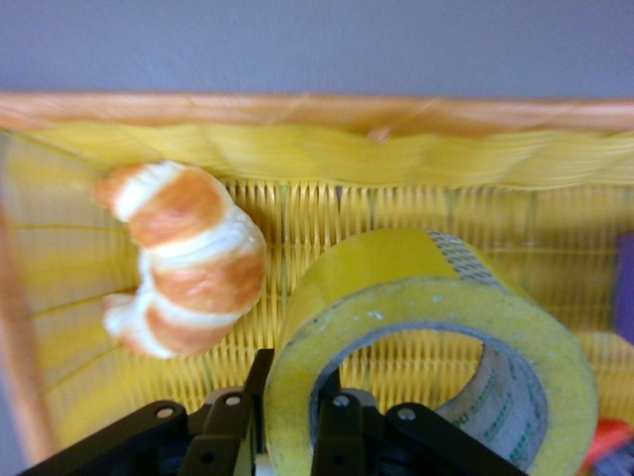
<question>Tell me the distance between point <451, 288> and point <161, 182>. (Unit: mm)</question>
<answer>124 mm</answer>
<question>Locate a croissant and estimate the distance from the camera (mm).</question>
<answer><187, 258>, 162 mm</answer>
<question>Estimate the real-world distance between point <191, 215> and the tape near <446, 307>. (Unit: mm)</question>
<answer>108 mm</answer>
